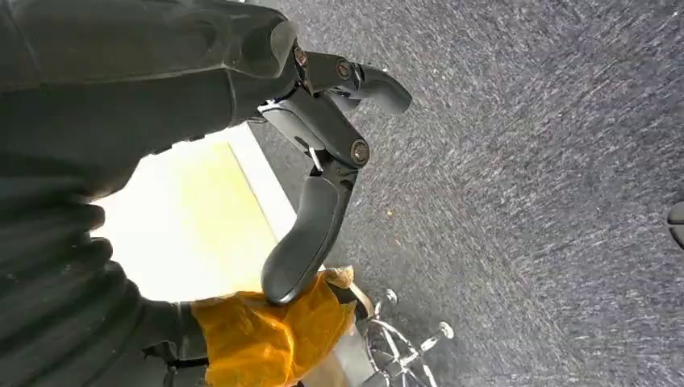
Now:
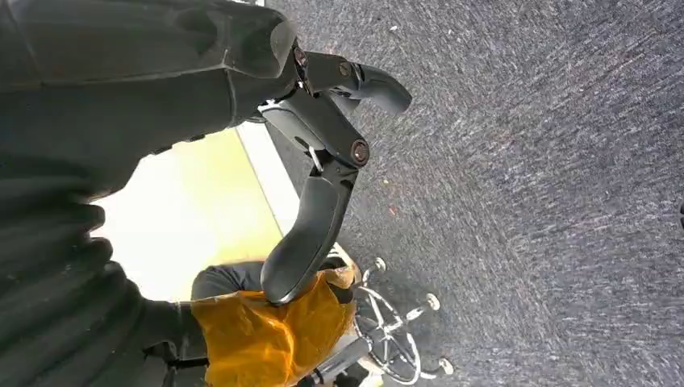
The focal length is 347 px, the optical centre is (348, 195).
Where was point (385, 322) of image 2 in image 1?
[401, 355]
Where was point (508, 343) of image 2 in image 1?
[526, 367]
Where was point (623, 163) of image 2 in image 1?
[608, 180]
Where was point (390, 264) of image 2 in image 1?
[401, 295]
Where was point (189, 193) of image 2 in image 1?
[201, 238]
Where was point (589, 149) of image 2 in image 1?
[575, 169]
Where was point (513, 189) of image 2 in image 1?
[510, 212]
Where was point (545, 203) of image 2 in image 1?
[542, 223]
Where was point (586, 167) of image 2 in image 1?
[575, 186]
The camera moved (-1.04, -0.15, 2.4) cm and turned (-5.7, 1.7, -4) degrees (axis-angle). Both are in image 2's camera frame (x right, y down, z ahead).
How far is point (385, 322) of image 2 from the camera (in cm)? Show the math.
Match in image 1: (401, 355)
Lens distortion: small
Corrected for the turn = (401, 355) rotated by (5.7, -1.7, 4) degrees = (379, 317)
Disparity in x = 379 - 385 = -6 px, too small to triangulate
Depth by eye ≈ 73.3 cm
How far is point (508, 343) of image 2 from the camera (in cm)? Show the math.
Match in image 1: (526, 367)
Lens distortion: small
Corrected for the turn = (526, 367) rotated by (5.7, -1.7, 4) degrees = (495, 335)
Disparity in x = 495 - 508 = -13 px
Pixels from centre = 495 - 348 = 147 px
Depth = (focal length × move right - pixels from centre × move ahead) / disparity = (347 × (-1.04) - 147 × 2.4) / (-13) = (-360.88 - 352.8) / (-13) = -713.68 / (-13) = 54.9 cm
